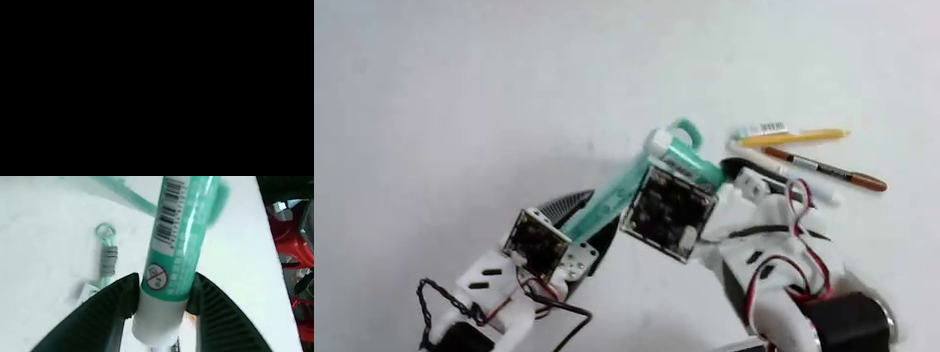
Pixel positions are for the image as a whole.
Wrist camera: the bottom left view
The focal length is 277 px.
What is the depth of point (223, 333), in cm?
9.8
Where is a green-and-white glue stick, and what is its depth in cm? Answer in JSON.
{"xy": [182, 217], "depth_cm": 11.0}
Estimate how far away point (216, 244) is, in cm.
49.9
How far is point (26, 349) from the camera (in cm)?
29.3
